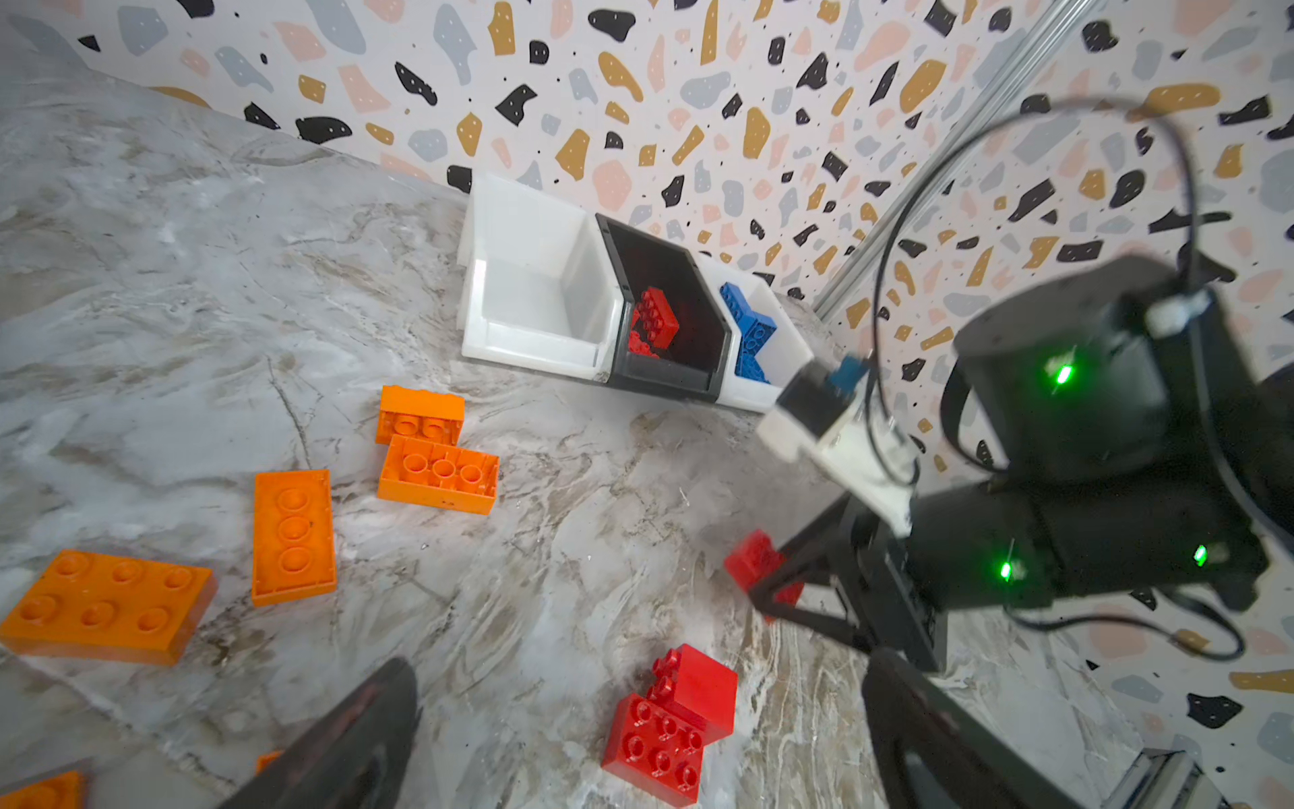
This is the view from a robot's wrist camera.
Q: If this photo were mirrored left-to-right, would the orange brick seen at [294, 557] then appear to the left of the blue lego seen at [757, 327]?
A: no
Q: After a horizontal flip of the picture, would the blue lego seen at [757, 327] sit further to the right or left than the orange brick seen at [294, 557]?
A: left
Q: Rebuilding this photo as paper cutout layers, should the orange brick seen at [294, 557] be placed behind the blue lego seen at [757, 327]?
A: no
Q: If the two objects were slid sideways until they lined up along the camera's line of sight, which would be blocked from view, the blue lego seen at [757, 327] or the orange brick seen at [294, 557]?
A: the blue lego
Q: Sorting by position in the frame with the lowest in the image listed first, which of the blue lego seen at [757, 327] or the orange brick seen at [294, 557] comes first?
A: the orange brick
